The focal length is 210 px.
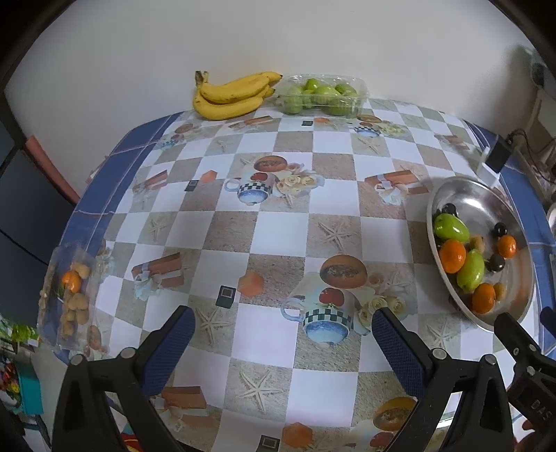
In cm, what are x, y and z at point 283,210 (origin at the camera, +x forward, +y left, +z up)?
(27.9, -0.2, 4.5)

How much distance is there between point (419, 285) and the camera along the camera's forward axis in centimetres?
20.8

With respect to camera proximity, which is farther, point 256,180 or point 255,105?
point 255,105

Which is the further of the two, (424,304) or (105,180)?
(105,180)

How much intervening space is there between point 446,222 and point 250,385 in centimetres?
29.5

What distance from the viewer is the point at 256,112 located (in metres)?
0.420

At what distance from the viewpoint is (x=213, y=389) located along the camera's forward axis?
18.4cm

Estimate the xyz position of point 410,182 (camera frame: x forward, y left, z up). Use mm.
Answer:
(276, -198, 96)

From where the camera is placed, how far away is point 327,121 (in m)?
0.364

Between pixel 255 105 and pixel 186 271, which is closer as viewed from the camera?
pixel 186 271

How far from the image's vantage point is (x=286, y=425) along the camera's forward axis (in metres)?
0.159

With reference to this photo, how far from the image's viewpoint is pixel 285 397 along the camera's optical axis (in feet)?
0.573

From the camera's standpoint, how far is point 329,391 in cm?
17.2

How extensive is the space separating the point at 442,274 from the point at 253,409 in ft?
0.797

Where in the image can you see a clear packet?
(70, 296)

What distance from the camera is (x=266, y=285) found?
234 mm

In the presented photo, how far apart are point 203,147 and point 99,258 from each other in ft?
0.976

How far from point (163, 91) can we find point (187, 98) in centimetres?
9.5
